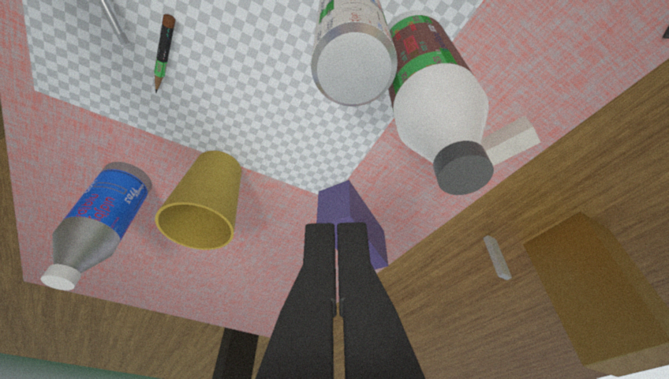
The distance between the lens and the block @ column 510, row 140 is 369 mm.
The depth of the pencil @ column 163, row 48 is 311 mm.
Looking at point column 529, row 219 and the bottle @ column 439, row 103, the one further back is point column 529, row 219.
